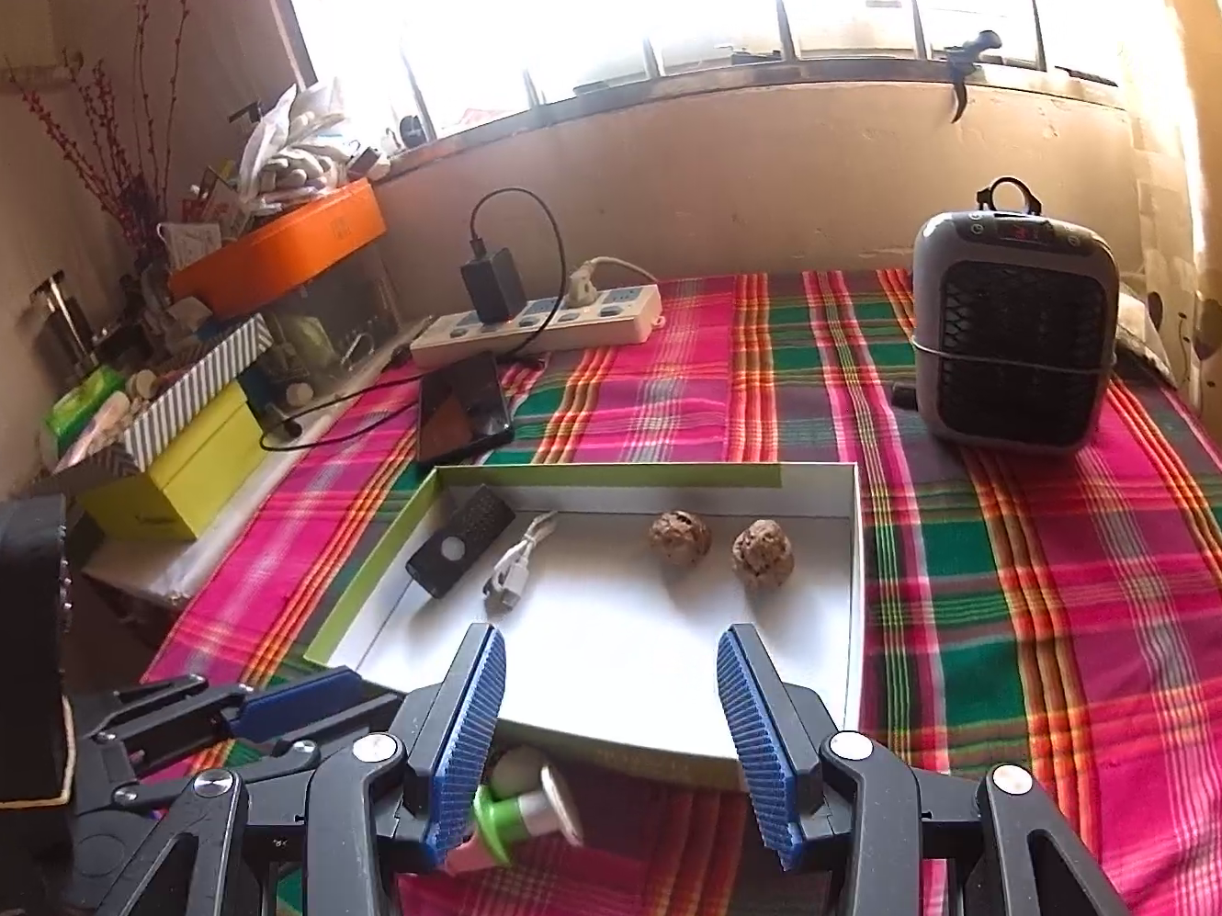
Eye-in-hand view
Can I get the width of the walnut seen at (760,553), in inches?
1.1 inches

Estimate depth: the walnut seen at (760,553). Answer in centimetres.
23.5 centimetres

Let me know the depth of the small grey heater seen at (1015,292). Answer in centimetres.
20.9 centimetres

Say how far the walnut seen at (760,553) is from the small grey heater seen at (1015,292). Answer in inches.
7.2 inches

